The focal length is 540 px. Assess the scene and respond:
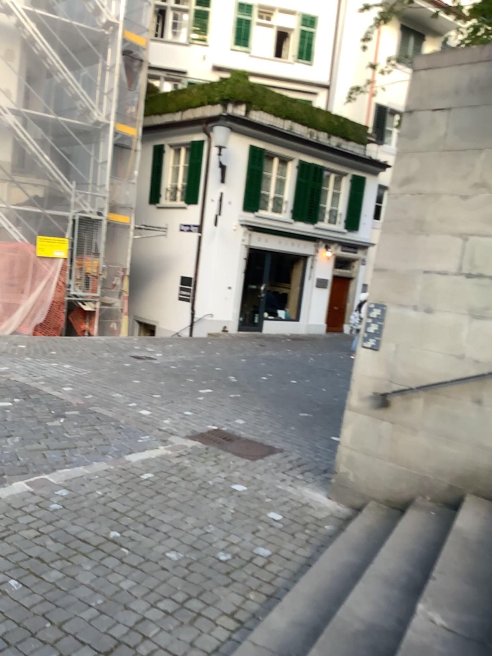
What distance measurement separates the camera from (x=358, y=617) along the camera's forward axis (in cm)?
244

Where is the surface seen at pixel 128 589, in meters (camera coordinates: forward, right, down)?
(2.83, -0.61, 1.40)

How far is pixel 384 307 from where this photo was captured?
13.6ft

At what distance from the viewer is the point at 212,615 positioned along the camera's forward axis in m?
2.68

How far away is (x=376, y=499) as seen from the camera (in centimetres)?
415

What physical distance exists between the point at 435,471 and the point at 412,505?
299mm

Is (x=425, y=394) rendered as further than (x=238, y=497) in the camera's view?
No

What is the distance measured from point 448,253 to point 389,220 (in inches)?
21.6

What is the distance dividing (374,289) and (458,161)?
108 centimetres

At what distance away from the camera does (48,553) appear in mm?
3123

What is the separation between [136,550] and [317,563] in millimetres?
1085

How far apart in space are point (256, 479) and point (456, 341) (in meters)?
2.05

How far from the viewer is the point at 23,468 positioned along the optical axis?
175 inches

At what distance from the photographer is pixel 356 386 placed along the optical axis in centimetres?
425

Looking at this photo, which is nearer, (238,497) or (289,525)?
(289,525)

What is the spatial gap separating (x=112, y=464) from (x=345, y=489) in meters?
2.00

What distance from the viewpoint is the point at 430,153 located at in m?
3.95

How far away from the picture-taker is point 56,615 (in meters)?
2.56

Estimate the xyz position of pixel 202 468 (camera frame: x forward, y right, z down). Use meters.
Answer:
(4.81, -0.38, 1.31)

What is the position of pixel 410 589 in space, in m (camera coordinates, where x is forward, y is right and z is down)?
(2.64, 0.80, 1.31)
